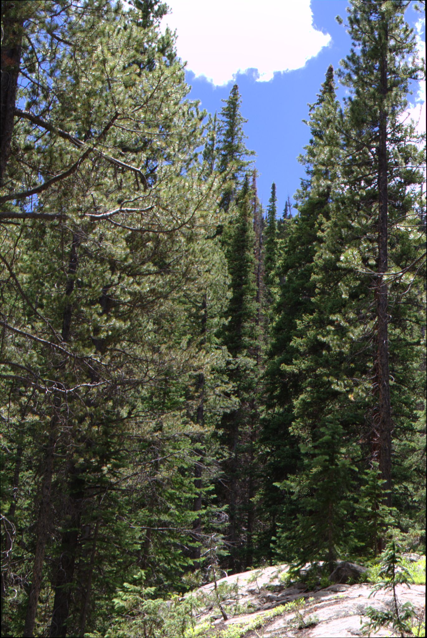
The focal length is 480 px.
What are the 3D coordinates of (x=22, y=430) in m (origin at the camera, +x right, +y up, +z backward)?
(-4.15, -2.43, -10.42)

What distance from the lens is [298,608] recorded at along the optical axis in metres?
7.62

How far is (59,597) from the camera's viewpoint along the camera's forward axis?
33.0ft

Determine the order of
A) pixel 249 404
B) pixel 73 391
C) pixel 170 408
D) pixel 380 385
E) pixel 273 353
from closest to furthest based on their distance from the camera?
1. pixel 73 391
2. pixel 380 385
3. pixel 170 408
4. pixel 273 353
5. pixel 249 404

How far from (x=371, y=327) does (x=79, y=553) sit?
873cm

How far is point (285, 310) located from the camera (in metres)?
20.8

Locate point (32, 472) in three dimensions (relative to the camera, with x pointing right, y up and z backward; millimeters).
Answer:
(-4349, -3701, -11516)

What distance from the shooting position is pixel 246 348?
1033 inches

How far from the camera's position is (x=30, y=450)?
37.2 feet

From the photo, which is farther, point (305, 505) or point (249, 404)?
point (249, 404)

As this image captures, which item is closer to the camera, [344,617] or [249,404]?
[344,617]

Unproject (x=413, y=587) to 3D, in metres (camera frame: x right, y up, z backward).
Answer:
(3.00, -4.02, -7.18)

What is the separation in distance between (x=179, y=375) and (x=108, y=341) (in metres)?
1.83

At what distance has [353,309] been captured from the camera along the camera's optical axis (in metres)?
13.0

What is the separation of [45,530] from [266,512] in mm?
12400

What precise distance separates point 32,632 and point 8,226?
6.96 m

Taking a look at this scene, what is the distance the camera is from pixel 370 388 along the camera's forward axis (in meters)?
12.3

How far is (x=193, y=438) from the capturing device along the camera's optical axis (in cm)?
1958

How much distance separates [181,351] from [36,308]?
11.2 feet

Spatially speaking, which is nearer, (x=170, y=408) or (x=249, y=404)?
(x=170, y=408)

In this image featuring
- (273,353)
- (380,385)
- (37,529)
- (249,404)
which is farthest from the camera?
(249,404)

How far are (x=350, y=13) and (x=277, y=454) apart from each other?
1462 centimetres

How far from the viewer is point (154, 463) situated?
12.9 metres
